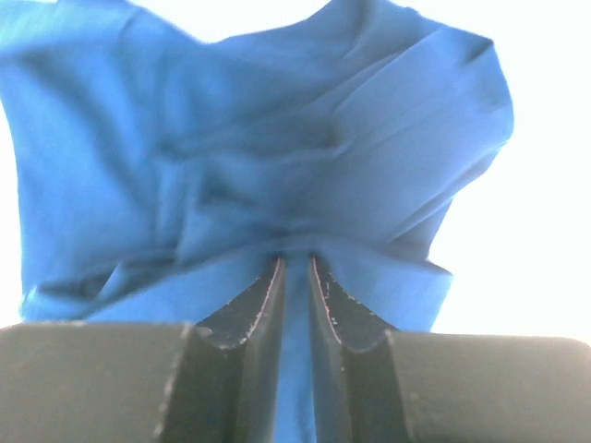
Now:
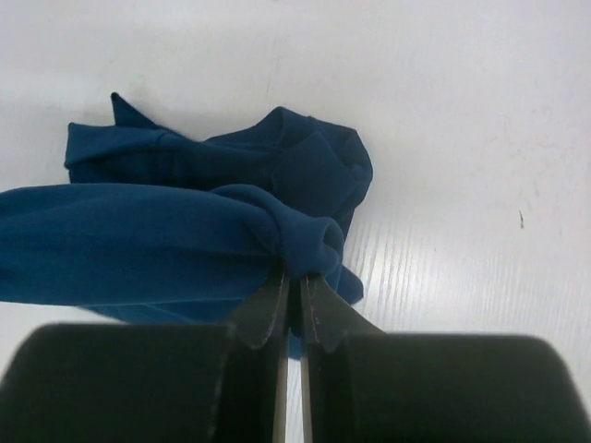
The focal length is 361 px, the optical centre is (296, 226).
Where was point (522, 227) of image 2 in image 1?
out of view
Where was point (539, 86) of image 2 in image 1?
out of view
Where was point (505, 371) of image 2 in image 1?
on the gripper
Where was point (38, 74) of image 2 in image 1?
out of view
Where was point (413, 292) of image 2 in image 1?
out of view
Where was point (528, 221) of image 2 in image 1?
out of view
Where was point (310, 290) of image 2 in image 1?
on the gripper
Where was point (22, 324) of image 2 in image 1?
out of view
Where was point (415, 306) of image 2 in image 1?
out of view
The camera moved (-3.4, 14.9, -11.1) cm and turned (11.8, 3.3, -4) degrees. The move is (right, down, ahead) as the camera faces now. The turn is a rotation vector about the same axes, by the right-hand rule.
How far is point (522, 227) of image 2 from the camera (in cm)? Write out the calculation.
Match in image 1: out of view, so can't triangulate
Estimated depth ≈ 28.4 cm
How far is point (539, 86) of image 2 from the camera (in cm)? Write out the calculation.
Match in image 1: out of view, so can't triangulate
Estimated depth ≈ 28.7 cm
